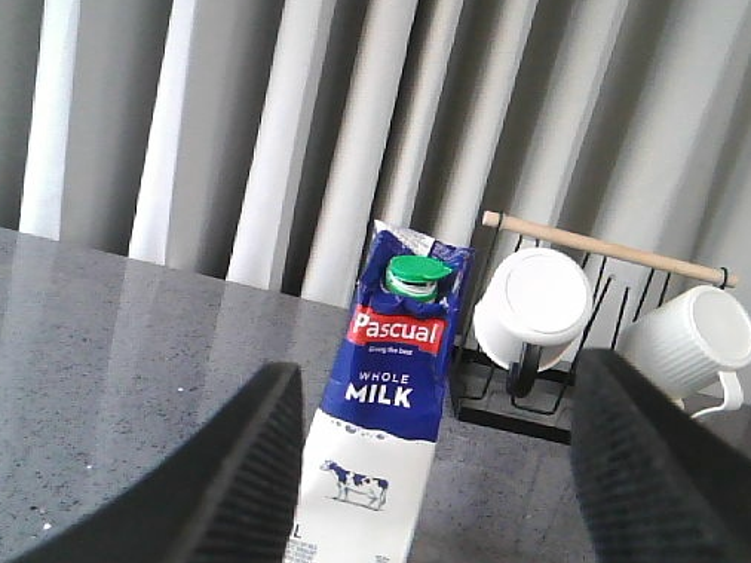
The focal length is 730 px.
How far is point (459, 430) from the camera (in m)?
0.638
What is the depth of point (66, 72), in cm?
73.7
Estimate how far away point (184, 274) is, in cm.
78.9
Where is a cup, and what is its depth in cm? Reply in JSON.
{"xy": [532, 311], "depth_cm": 60.2}
